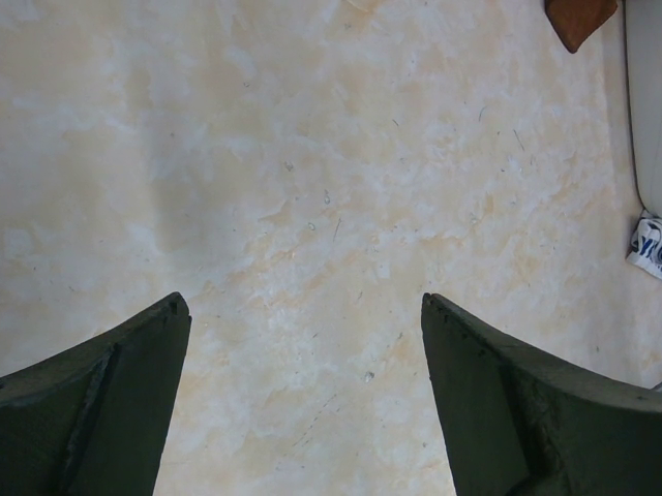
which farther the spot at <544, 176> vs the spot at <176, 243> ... spot at <544, 176>
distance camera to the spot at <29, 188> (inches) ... 9.3
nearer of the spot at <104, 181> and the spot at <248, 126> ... spot at <104, 181>
